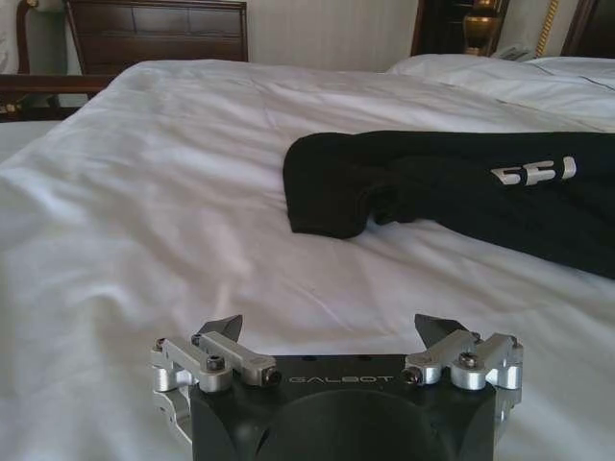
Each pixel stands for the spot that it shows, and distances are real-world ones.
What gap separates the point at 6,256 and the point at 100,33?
2.854 m

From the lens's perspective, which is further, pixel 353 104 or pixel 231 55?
pixel 231 55

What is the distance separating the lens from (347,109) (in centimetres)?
82.5

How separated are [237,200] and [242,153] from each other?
0.139 metres

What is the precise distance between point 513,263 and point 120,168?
0.449m

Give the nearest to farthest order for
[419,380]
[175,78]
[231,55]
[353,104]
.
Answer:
[419,380], [353,104], [175,78], [231,55]

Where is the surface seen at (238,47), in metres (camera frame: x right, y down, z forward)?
(-0.515, -1.382, 2.770)

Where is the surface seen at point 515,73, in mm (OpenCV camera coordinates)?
(599, -470, 1089)

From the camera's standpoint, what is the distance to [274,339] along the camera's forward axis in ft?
0.791

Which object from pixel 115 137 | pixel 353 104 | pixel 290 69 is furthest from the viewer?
pixel 290 69

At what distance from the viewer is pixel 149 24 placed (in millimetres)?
2561

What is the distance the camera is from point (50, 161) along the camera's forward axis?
48.1 centimetres

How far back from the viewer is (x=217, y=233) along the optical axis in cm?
34.4

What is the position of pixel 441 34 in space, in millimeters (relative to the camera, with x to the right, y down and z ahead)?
(1173, -1782, 3325)

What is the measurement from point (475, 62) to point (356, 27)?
7.997ft

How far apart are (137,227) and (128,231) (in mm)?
10

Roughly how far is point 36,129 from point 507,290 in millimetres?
1448

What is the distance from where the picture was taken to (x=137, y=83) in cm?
107.0

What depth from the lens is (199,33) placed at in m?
2.660

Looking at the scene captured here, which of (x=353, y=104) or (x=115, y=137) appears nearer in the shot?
(x=115, y=137)

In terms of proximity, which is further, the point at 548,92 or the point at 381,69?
the point at 381,69

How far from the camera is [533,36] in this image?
2.201 m

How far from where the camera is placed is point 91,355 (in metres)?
0.224
